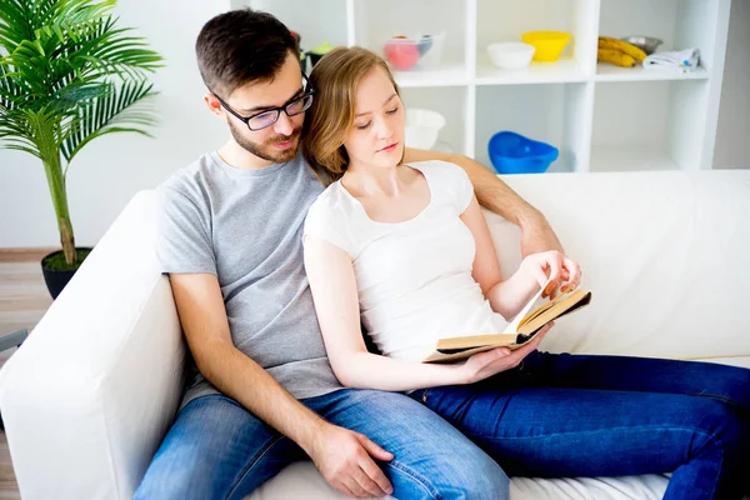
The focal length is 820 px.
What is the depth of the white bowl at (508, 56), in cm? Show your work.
Edges: (487, 52), (534, 52)
True size ≈ 17.2 cm
Size in pixels = 534 - 487 = 47 px
Depth = focal length × true size / size in pixels = 820 × 17.2 / 47 = 300.1 cm
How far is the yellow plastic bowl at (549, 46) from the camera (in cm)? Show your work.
Edges: (521, 37), (572, 37)
True size ≈ 19.0 cm
Size in pixels = 572 - 521 = 51 px
Depth = focal length × true size / size in pixels = 820 × 19.0 / 51 = 305.5 cm
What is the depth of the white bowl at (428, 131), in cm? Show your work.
Edges: (425, 109), (426, 150)
True size ≈ 14.8 cm
Size in pixels = √((426 - 425)² + (150 - 109)²) = 41 px
Depth = focal length × true size / size in pixels = 820 × 14.8 / 41 = 296.0 cm
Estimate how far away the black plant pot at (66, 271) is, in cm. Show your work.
Edges: (90, 247), (52, 298)
True size ≈ 20.2 cm
Size in pixels = √((90 - 52)² + (298 - 247)²) = 64 px
Depth = focal length × true size / size in pixels = 820 × 20.2 / 64 = 258.8 cm
